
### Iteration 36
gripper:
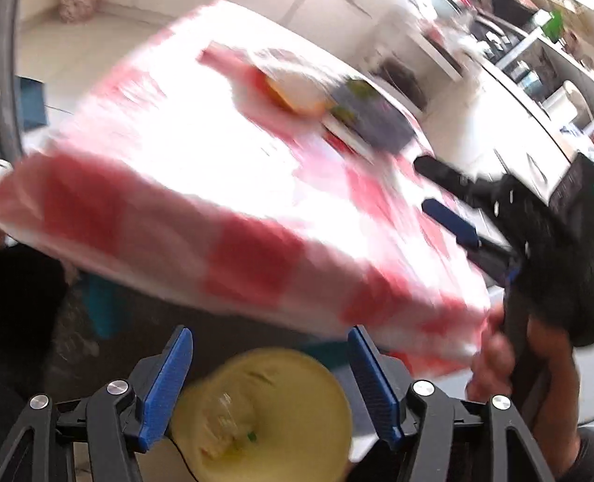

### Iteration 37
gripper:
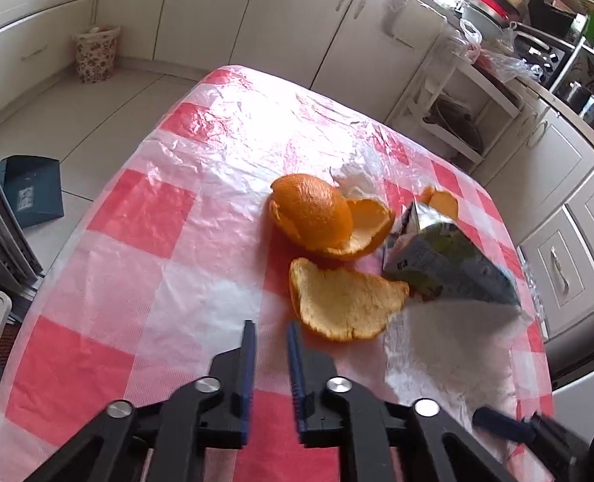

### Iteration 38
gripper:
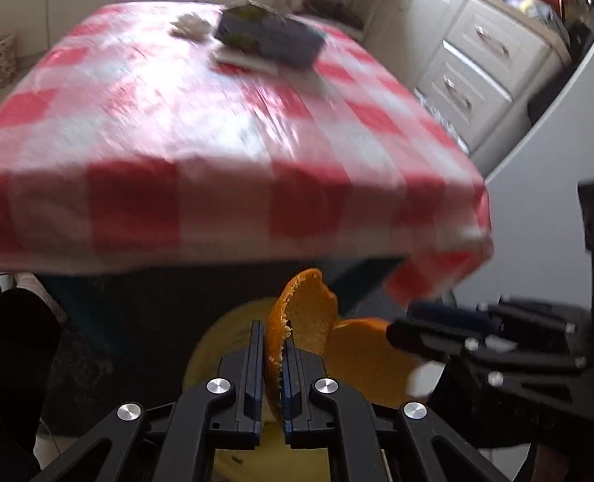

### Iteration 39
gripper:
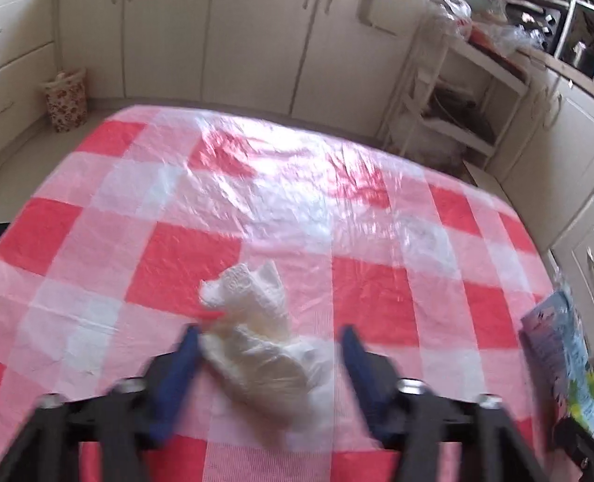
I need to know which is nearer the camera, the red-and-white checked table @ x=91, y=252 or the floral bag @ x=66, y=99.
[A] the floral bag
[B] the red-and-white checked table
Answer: B
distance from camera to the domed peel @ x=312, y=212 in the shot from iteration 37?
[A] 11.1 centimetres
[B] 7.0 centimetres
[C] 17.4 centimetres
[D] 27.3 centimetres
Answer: C
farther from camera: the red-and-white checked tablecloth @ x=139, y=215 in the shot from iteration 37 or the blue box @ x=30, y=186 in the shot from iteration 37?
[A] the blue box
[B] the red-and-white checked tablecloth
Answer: A
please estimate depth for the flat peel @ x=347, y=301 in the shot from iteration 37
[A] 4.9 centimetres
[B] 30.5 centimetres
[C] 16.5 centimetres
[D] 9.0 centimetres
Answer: C
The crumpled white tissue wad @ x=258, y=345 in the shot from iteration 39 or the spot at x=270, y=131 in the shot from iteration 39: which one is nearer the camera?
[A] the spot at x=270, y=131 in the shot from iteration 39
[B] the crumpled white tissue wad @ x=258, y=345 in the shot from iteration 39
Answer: B
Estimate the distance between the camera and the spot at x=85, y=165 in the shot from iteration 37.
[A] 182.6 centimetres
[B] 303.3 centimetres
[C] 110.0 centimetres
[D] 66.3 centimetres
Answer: D
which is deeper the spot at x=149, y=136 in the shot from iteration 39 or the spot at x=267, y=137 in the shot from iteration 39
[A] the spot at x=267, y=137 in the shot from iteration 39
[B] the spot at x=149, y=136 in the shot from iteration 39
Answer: A
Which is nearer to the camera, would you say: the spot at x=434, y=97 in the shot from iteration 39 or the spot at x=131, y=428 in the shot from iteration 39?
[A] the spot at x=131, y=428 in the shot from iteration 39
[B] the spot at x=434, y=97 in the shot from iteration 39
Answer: A
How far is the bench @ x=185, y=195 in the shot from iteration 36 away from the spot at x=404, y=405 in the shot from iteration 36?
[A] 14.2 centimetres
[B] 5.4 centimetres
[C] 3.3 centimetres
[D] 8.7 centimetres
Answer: A
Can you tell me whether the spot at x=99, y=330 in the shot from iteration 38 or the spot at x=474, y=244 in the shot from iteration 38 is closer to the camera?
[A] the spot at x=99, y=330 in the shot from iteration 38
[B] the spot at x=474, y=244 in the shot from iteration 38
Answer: B
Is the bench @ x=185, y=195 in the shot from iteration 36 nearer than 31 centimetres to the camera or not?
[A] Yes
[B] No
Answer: A
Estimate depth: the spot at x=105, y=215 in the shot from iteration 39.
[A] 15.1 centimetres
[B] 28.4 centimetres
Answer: A
